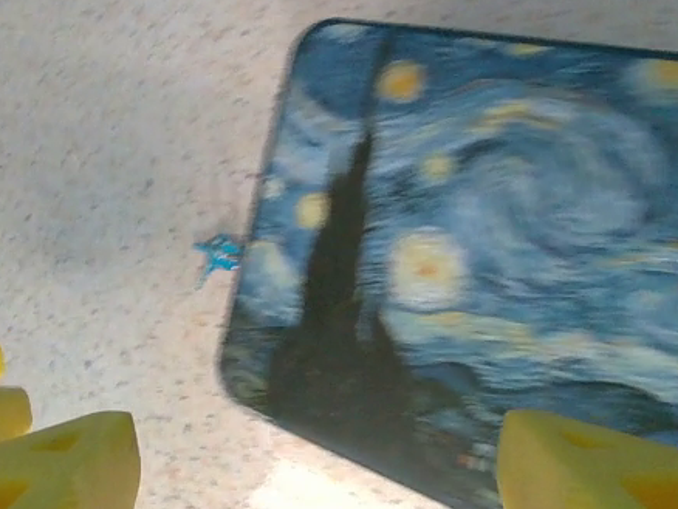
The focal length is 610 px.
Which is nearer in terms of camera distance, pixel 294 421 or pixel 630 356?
pixel 630 356

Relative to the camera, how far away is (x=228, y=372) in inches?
7.88

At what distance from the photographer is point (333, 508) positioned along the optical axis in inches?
10.48

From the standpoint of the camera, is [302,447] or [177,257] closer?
[302,447]

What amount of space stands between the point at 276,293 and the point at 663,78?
12.2 cm

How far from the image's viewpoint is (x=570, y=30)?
0.228 metres

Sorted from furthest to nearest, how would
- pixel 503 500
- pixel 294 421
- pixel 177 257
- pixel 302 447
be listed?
pixel 177 257, pixel 302 447, pixel 294 421, pixel 503 500

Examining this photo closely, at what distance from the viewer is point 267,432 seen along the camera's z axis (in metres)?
0.280

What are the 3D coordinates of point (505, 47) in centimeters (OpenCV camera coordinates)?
(4.5, -5.7, 16.4)

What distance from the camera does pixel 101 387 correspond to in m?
0.323

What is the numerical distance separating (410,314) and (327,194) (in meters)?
0.044

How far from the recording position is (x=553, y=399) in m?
0.159

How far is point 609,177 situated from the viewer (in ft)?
0.504

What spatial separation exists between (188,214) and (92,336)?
0.300ft

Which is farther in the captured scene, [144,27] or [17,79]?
[17,79]

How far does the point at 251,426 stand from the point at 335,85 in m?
0.169

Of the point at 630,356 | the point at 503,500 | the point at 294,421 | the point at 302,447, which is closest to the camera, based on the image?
the point at 503,500

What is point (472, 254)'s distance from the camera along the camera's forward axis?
16.8 cm

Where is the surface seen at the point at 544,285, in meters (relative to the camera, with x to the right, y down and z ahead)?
(0.053, 0.008, 0.160)

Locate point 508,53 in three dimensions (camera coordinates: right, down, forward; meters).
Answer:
(0.046, -0.055, 0.163)

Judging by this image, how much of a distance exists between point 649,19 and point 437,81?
0.101 m

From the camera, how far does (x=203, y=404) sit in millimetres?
295

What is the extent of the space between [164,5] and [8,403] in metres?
0.214
